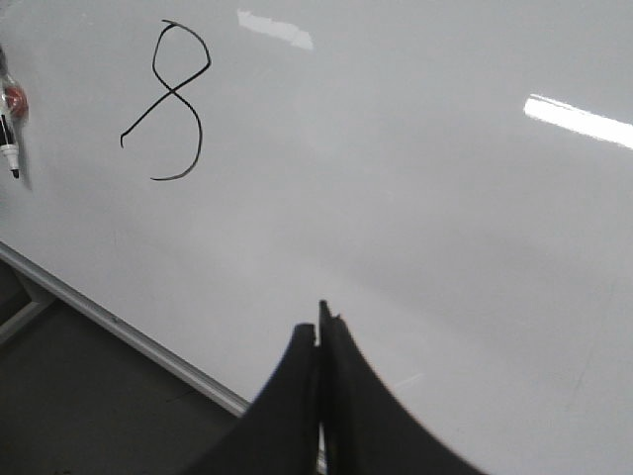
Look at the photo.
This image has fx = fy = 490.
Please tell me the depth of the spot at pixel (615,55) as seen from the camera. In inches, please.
Its depth is about 10.4 inches.
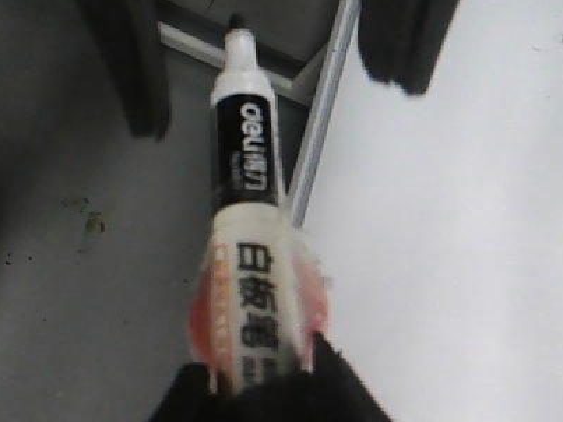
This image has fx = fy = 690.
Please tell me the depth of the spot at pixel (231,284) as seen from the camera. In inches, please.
Its depth is about 4.7 inches.
